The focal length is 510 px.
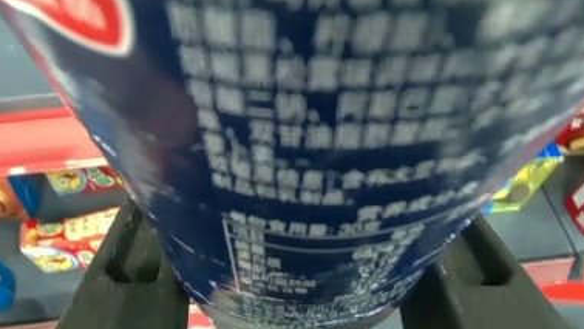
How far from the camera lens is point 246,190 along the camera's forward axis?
48 mm

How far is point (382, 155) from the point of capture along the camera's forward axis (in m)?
0.043

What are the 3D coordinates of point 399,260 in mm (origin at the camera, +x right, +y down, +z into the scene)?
(13, 11, 63)

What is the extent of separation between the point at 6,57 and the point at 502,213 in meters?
0.624

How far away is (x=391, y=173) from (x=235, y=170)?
0.045 ft

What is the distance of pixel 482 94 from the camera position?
0.130 ft

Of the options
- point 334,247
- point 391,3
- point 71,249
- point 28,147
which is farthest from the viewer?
point 71,249

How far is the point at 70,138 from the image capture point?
29.6cm

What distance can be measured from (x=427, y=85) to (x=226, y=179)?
20 millimetres

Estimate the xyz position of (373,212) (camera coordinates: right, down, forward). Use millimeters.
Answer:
(8, 5, 51)

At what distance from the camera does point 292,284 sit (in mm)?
66

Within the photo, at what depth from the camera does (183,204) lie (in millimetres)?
53

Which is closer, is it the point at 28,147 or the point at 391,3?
the point at 391,3

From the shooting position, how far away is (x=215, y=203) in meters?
0.051

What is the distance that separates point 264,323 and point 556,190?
0.746 meters

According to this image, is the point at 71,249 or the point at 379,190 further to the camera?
the point at 71,249

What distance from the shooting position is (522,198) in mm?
693

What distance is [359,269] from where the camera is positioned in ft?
0.204

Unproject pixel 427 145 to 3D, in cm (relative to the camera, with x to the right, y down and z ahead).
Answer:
(1.1, -0.2, 4.3)

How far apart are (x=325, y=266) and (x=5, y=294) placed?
2.142 ft

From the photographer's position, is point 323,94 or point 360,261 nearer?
point 323,94

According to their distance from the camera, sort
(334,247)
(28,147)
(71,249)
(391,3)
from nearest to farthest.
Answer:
1. (391,3)
2. (334,247)
3. (28,147)
4. (71,249)

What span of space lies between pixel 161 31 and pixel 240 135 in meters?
0.011
